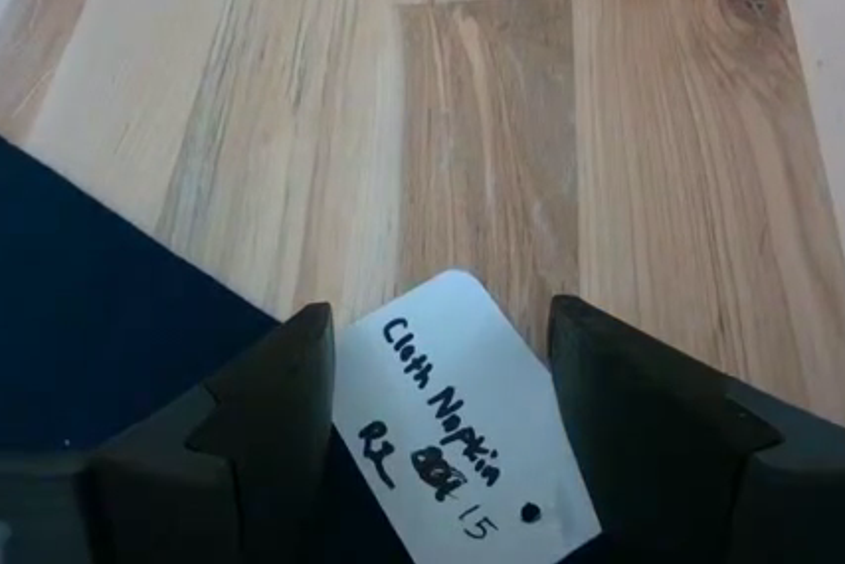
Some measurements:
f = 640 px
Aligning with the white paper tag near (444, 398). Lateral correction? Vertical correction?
0.1 centimetres to the right, 0.9 centimetres down
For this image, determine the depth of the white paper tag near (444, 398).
10.6 centimetres
